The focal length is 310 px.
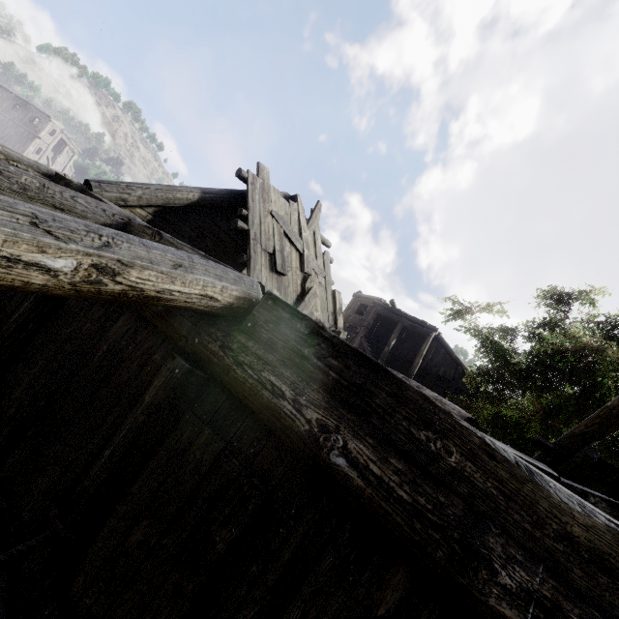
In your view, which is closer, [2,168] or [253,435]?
[253,435]

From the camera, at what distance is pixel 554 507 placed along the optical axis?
163 cm

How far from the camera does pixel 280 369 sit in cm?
232

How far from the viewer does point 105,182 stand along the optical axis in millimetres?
5477

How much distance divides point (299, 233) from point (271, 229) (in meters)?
1.40

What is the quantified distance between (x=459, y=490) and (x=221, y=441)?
5.35 ft

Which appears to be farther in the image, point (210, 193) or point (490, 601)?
point (210, 193)

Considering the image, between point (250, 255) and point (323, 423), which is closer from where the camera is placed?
point (323, 423)

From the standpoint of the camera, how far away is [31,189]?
9.77 feet

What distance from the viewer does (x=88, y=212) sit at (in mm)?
3420

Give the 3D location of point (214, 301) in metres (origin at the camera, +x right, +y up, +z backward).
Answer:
(-0.72, 0.06, -2.35)

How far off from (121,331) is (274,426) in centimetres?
195

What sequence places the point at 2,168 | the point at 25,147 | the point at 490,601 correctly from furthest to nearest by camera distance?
1. the point at 25,147
2. the point at 2,168
3. the point at 490,601

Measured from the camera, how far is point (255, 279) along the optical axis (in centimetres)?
652

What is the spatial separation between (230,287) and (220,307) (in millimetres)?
175

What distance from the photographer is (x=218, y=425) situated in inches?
95.0

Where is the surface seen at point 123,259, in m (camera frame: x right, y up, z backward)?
(-1.01, 0.27, -1.69)

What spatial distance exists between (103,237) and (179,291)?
54cm

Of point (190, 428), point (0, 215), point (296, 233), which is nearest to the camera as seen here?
point (0, 215)

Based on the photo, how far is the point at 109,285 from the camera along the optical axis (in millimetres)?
1677

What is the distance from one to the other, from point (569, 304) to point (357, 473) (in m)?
15.1

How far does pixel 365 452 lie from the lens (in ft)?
6.34

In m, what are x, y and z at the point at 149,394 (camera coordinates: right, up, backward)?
(-1.35, -0.71, -2.61)
